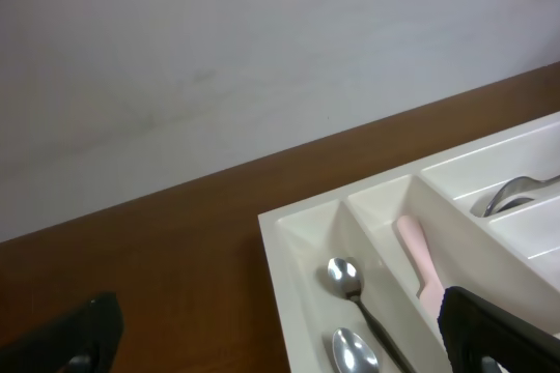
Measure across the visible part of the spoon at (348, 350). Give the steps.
Real span ≈ 2.8 cm
Edges: (333, 350), (371, 350)
Apparent span = 371 − 333 = 38 px
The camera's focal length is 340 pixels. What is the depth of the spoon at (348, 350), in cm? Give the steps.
Depth = focal length × real span ÷ apparent span = 340 × 2.8 ÷ 38 = 25.1 cm
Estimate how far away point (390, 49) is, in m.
0.570
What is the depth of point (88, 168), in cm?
58.7
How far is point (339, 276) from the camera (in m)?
0.306
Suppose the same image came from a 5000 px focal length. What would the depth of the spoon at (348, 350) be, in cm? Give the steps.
Depth = focal length × real span ÷ apparent span = 5000 × 2.8 ÷ 38 = 368.4 cm
